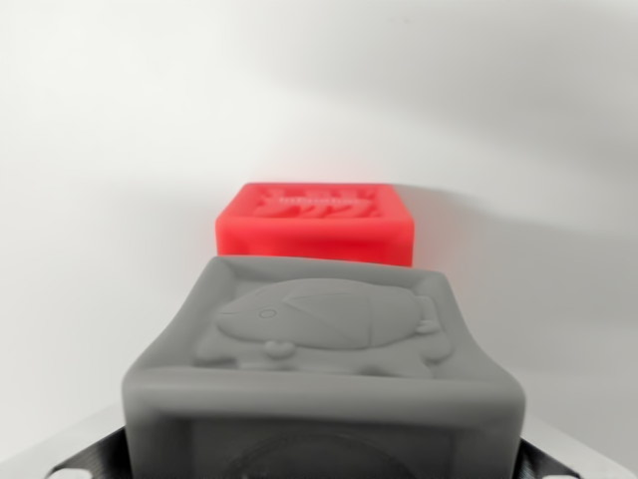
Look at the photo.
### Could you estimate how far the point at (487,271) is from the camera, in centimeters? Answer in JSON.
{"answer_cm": 19.1}

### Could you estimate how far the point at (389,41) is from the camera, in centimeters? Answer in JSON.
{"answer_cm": 16.9}

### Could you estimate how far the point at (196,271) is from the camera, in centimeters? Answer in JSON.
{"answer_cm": 19.1}

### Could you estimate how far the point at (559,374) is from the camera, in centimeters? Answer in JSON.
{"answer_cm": 20.3}

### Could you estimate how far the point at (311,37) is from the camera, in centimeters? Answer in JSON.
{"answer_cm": 16.8}

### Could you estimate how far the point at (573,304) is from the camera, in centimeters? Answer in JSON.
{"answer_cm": 19.5}

